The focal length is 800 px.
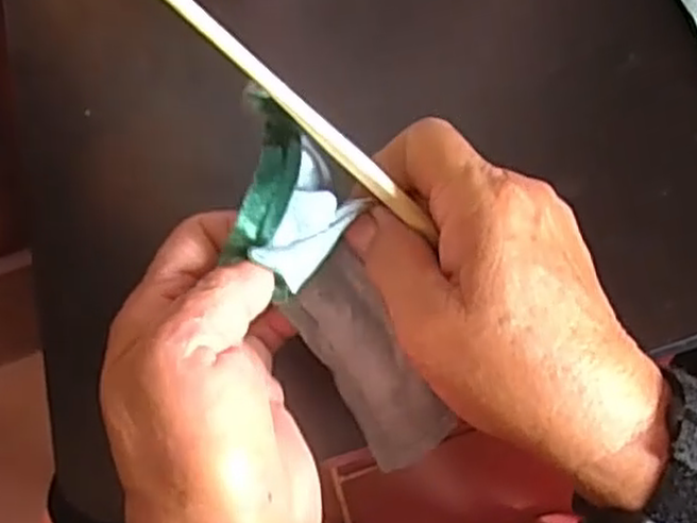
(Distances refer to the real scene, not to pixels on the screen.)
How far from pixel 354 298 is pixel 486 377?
0.228ft

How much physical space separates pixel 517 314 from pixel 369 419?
0.095 metres

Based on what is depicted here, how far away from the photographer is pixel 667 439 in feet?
0.794

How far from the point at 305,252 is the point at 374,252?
2.8 cm

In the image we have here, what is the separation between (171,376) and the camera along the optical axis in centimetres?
22.6

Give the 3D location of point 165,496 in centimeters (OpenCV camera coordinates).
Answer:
(-5.0, 6.5, 22.4)

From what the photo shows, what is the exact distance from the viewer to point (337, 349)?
30.7cm

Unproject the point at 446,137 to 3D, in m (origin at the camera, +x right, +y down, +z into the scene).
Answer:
(0.033, -0.042, 0.269)

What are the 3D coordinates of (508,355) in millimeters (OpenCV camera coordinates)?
(49, 29, 243)

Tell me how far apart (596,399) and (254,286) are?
0.369 ft

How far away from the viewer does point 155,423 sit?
22.4 cm

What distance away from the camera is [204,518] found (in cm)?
22.2

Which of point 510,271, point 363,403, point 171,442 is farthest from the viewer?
point 363,403

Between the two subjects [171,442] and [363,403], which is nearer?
[171,442]

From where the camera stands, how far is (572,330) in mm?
246

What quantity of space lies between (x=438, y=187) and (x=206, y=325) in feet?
0.286

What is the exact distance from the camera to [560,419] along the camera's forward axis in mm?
243

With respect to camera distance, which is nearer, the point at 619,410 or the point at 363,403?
the point at 619,410

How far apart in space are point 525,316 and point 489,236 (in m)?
0.027

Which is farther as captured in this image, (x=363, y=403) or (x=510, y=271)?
(x=363, y=403)

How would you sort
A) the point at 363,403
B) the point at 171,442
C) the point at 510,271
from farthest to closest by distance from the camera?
the point at 363,403 → the point at 510,271 → the point at 171,442

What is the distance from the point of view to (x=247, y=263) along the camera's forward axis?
0.257m

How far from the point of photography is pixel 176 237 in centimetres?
27.1
